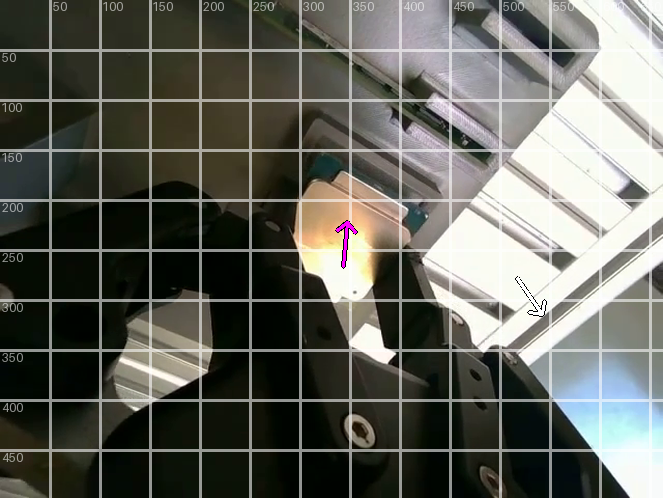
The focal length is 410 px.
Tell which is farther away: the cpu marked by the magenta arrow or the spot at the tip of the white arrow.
spot at the tip of the white arrow
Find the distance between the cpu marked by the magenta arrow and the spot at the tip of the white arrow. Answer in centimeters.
13.8
